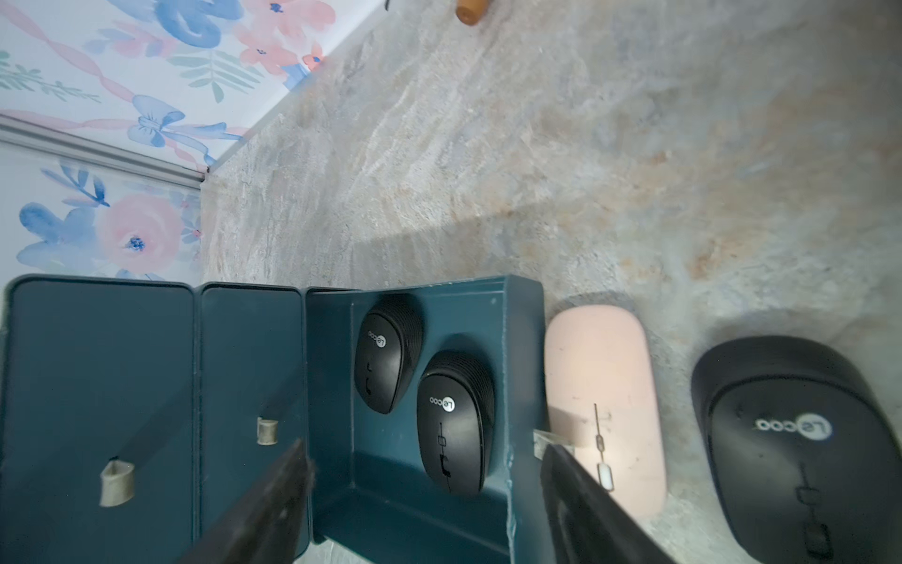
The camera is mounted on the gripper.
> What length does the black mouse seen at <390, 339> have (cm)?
About 10 cm.
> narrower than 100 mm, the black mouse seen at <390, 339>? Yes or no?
yes
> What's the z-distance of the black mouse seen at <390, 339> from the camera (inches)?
I'd say 11 in.
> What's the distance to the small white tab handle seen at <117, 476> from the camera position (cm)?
15 cm or so.
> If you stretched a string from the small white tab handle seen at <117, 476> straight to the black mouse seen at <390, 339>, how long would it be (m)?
Looks like 0.17 m.
